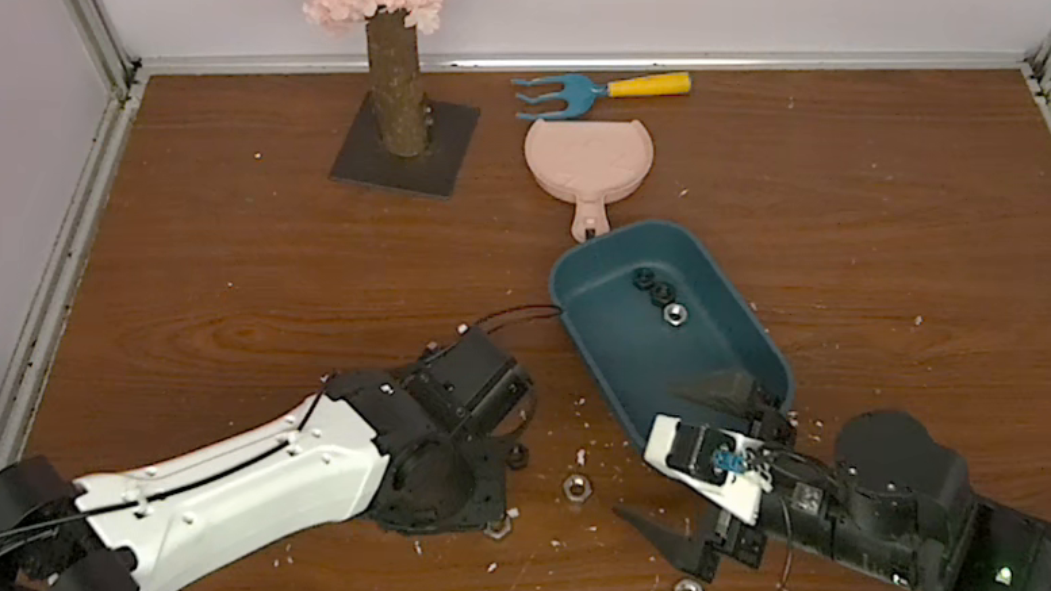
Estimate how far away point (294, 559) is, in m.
0.857
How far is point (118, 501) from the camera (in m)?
0.476
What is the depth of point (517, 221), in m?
1.083
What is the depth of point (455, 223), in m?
1.087
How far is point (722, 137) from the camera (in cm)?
115.4
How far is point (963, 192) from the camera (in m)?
1.108
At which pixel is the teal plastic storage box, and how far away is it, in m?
(637, 304), 1.013 m
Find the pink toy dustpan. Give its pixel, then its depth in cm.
(593, 165), 112.8 cm
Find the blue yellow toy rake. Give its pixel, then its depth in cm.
(578, 93), 120.4 cm
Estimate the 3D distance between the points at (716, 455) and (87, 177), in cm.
90.4
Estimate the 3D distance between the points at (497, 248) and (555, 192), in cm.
9.3
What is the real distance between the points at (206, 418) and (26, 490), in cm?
49.6
